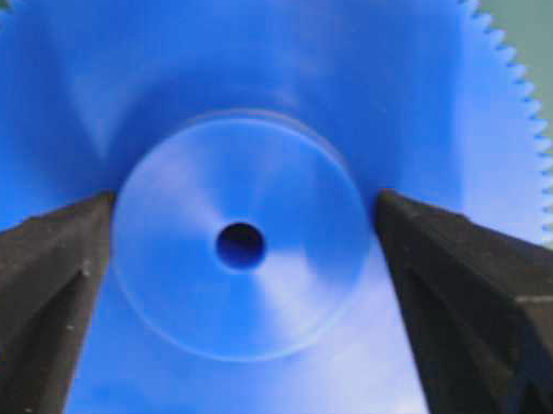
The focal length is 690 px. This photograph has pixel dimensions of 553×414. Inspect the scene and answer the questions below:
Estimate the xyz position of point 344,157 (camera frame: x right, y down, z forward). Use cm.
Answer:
(1.6, -1.2, 16.6)

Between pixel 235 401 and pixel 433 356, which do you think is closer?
pixel 433 356

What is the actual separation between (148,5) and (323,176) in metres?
0.055

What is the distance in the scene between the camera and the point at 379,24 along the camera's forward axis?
15.6 centimetres

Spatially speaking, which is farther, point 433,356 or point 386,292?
point 386,292

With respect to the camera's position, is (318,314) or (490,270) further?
(318,314)

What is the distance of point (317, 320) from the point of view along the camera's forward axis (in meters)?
0.168

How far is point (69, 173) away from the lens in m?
0.165

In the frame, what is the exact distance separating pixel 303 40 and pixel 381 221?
0.048 meters

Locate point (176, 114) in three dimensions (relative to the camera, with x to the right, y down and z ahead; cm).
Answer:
(-2.3, -2.2, 16.1)

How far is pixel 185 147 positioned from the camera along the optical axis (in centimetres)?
15.3

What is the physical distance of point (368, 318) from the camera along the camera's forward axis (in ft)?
0.585

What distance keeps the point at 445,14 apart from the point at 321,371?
95mm

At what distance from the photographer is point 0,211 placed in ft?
0.552

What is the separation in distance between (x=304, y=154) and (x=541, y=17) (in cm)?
6.8

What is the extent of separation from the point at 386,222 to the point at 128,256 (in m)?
0.062

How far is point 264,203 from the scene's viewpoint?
0.519 ft

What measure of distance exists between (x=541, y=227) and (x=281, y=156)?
0.069 m

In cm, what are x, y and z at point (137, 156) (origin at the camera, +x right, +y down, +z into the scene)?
(-3.3, -1.2, 16.4)

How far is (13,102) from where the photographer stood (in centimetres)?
15.9

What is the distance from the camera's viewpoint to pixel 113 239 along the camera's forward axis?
0.160 m
